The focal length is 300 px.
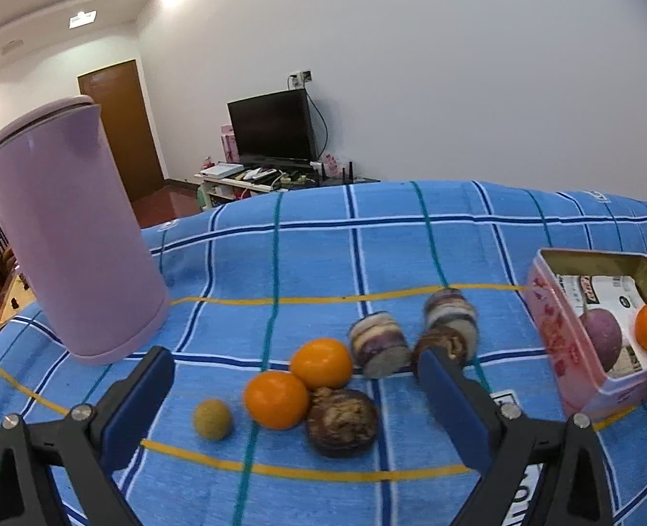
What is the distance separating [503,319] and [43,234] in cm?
38.2

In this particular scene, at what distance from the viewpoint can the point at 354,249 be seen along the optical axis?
0.288 m

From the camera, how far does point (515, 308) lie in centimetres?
22.5

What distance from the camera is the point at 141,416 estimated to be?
0.071 metres

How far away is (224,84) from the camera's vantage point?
6.647 ft

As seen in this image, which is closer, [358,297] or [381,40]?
[358,297]

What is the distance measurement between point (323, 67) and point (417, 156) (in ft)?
2.444

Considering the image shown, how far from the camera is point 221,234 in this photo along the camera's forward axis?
31.0cm

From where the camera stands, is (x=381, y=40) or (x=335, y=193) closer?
(x=335, y=193)

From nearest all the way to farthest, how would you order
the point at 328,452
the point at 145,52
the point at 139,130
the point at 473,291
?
the point at 328,452 → the point at 473,291 → the point at 145,52 → the point at 139,130

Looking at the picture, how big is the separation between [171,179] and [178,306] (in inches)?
164.41

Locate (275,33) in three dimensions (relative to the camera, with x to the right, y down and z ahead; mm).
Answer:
(-266, -1487, 1460)

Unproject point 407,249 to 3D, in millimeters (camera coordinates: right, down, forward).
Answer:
(83, -14, 282)

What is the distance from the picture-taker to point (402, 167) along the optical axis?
4.749ft

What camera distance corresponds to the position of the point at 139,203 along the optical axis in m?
3.430

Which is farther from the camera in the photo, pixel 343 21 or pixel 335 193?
pixel 343 21

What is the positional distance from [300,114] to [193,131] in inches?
70.50

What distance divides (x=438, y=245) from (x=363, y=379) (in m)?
0.158

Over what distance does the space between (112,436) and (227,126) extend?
2.458 metres

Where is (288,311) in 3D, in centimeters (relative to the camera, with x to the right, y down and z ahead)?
(-3.1, 4.3, 25.8)

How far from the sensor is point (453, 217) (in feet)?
0.956

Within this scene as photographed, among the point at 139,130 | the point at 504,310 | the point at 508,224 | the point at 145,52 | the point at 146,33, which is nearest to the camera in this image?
the point at 504,310

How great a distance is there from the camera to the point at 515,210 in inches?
11.26
